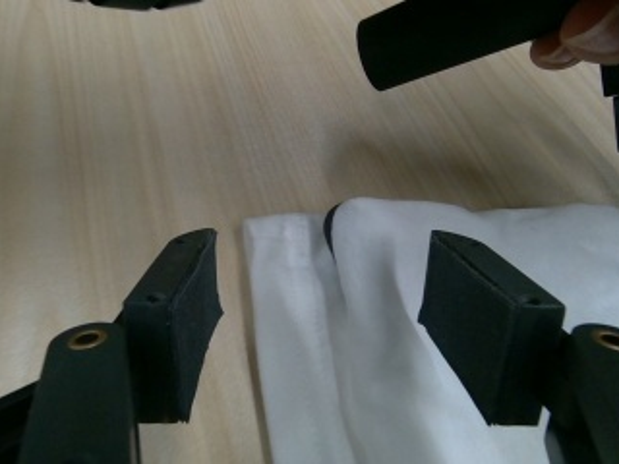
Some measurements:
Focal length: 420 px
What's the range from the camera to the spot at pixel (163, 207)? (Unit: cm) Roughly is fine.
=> I'd say 14 centimetres.
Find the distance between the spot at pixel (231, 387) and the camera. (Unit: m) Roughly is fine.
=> Roughly 0.11 metres from the viewpoint.
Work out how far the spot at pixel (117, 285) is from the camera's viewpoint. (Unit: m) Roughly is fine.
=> 0.12 metres, roughly.
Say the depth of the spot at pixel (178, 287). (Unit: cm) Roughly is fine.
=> I'd say 7 centimetres.
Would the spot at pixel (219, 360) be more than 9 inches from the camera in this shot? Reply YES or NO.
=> NO
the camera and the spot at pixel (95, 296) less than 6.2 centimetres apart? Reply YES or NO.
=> NO
